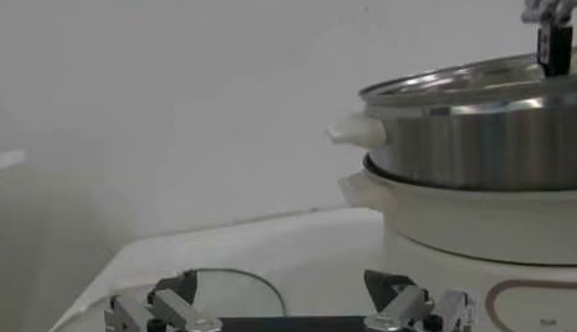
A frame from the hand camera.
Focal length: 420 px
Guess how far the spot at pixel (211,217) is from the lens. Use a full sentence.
The spot at pixel (211,217) sits 75.6 cm from the camera.
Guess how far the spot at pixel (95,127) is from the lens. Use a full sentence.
The spot at pixel (95,127) sits 70.8 cm from the camera.
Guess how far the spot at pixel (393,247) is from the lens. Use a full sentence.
The spot at pixel (393,247) sits 38.5 cm from the camera.
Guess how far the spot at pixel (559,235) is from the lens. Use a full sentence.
The spot at pixel (559,235) sits 28.2 cm from the camera.
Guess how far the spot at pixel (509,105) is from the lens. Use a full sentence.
The spot at pixel (509,105) sits 27.2 cm from the camera.
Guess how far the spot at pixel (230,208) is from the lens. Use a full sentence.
The spot at pixel (230,208) sits 75.3 cm from the camera.
